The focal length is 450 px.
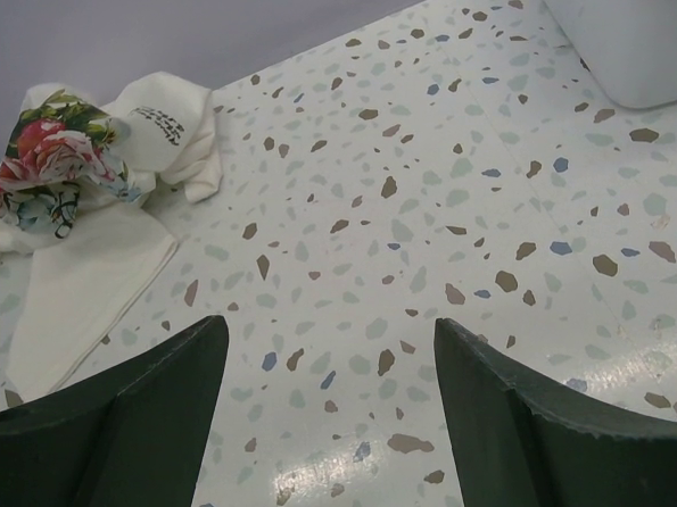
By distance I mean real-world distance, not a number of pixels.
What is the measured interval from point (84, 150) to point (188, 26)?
0.256 metres

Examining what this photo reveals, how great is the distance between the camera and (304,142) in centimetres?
47.3

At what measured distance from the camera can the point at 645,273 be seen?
0.306 meters

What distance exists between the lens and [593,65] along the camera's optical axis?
0.386 metres

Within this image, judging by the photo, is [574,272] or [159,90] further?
[159,90]

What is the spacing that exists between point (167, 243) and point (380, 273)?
22.3 centimetres

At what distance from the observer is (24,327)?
0.441 m

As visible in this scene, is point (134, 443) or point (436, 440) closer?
point (134, 443)

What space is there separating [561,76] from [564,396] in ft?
1.389

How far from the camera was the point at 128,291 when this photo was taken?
436 mm

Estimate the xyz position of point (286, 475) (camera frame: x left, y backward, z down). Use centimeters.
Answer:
(3.7, -31.3, 15.8)

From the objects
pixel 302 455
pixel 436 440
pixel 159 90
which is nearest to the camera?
pixel 436 440

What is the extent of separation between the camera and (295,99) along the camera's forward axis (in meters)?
0.513

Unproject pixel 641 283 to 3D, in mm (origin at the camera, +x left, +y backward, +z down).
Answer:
(-214, -304, 21)

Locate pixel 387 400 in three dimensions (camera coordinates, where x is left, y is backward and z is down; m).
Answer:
(-0.035, -0.318, 0.106)

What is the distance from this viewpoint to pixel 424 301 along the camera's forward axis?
1.135ft

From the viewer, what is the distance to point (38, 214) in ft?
1.372

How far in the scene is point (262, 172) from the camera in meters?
0.469

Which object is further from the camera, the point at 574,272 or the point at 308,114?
the point at 308,114

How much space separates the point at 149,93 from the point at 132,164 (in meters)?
0.108

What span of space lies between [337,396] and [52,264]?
0.336 meters

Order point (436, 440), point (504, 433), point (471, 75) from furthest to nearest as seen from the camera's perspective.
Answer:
point (471, 75), point (436, 440), point (504, 433)

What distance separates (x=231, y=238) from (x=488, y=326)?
253 mm
